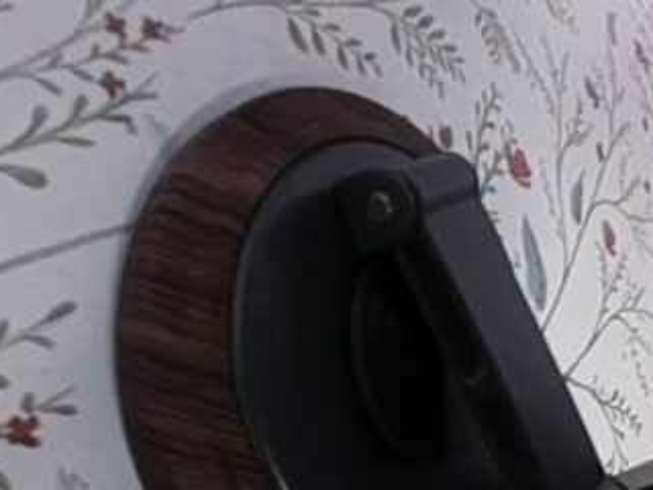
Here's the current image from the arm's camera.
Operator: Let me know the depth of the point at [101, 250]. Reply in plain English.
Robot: 8.6 cm or so.
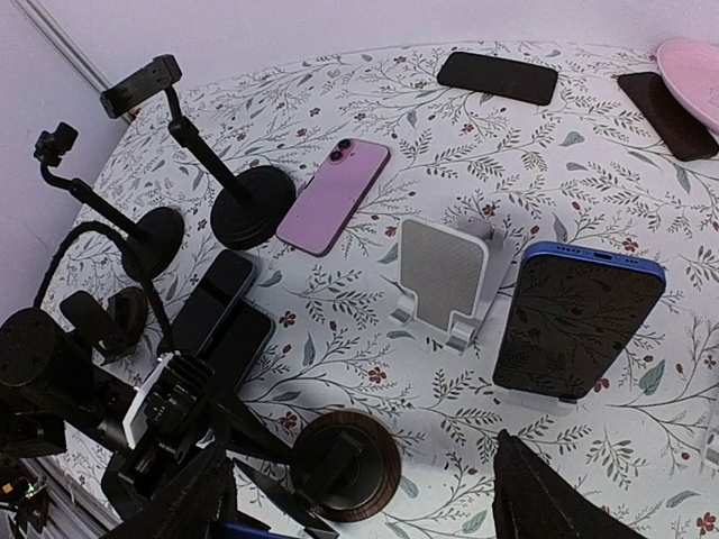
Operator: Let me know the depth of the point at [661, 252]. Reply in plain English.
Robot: 27.0 cm or so.
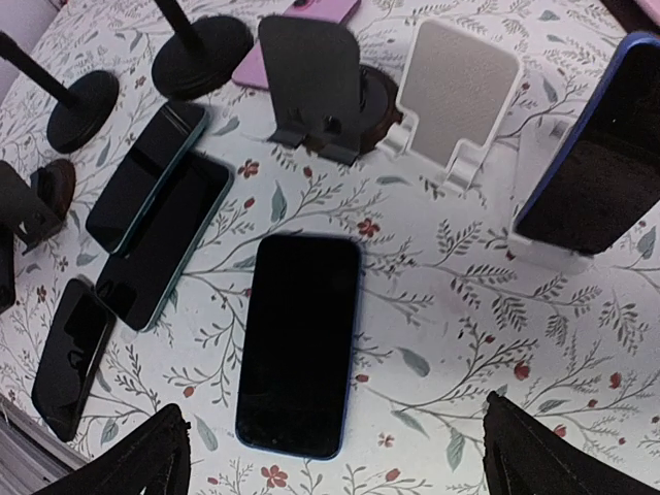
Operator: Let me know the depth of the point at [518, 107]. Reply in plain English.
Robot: 24.6 cm or so.
